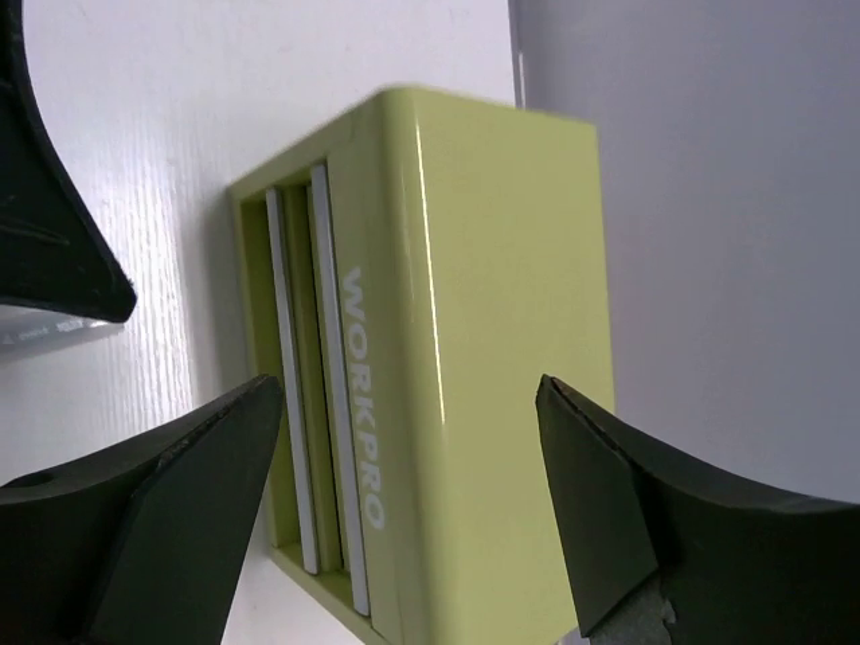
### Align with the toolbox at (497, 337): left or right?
Right

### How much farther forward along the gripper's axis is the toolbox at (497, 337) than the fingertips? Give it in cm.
7.1 cm

